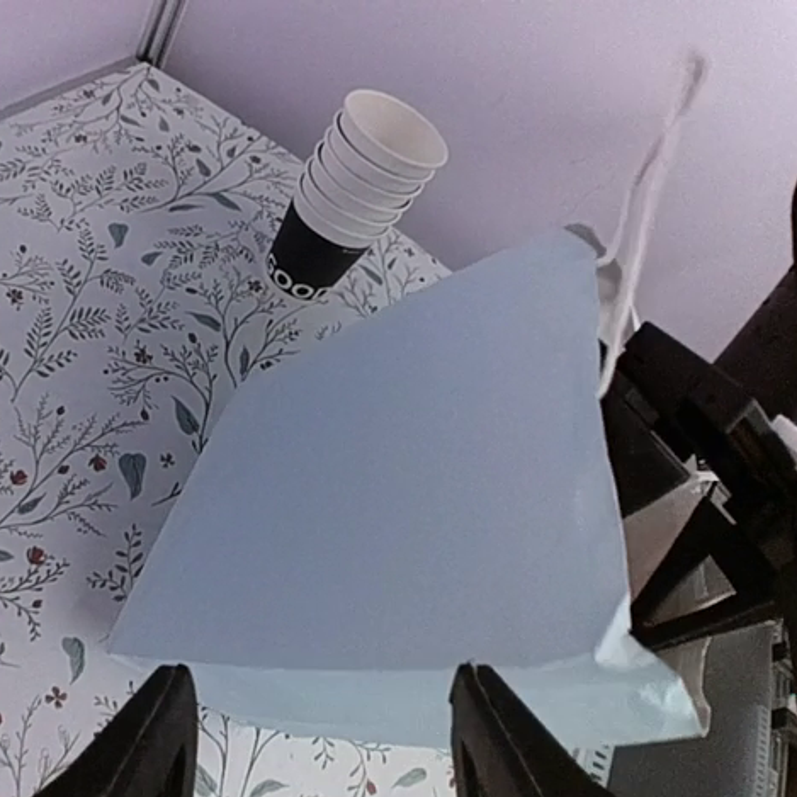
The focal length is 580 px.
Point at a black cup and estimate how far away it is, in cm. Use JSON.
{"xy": [306, 264], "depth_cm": 48.1}
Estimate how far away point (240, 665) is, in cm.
19.2
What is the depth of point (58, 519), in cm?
33.8
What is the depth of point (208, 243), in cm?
52.0
